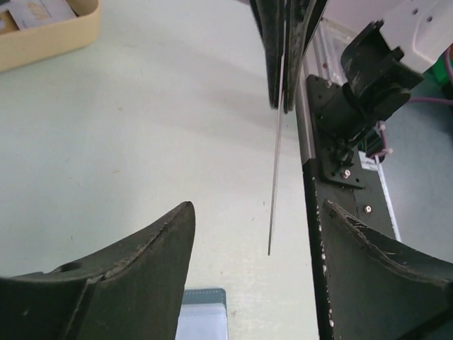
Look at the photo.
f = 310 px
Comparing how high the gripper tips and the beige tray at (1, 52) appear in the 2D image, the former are lower.
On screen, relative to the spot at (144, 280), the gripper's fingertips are higher.
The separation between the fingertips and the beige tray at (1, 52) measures 28.6 cm.
